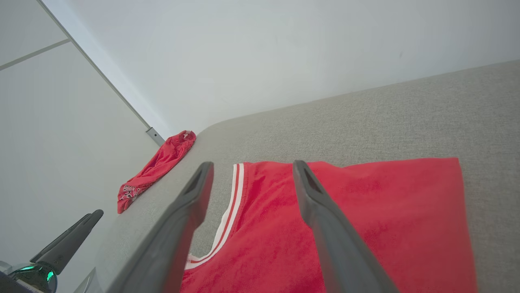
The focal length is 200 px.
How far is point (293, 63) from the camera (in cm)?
55.4
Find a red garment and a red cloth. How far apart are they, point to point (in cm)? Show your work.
Red garment: pixel (398, 197), depth ≈ 15.6 cm
Red cloth: pixel (176, 147), depth ≈ 56.9 cm
Gap across the image ≈ 35.8 cm
Depth gap = 56.9 - 15.6 = 41.3 cm
Total distance = √(gap across the image² + depth gap²) = √(35.8² + 41.3²) = 54.7 cm
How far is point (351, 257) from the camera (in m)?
0.062
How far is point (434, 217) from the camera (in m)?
0.135
